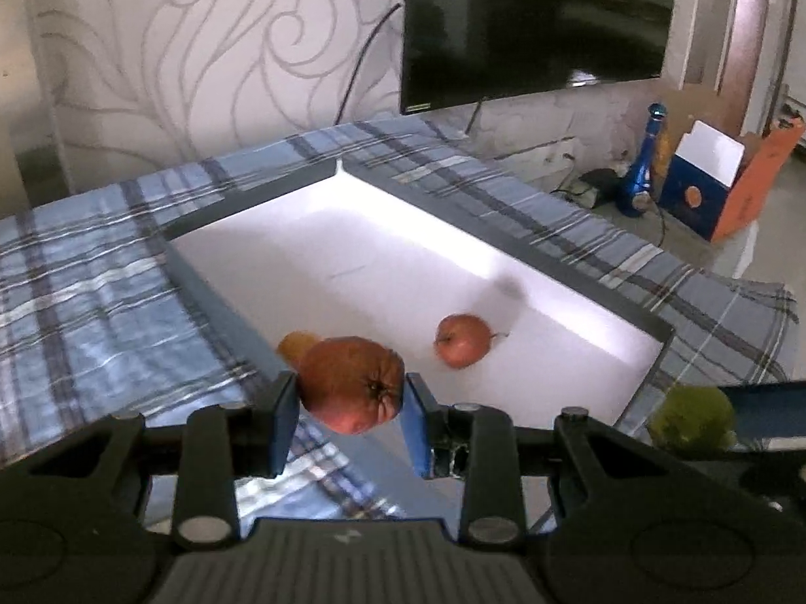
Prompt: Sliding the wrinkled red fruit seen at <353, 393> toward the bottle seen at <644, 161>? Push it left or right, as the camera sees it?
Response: Right

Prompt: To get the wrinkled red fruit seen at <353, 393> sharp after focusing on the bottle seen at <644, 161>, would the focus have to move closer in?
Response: Yes

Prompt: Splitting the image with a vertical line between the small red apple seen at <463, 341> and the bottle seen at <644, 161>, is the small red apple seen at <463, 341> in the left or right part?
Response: Left

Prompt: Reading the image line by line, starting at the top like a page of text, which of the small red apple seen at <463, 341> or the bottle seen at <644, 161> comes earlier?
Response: The bottle

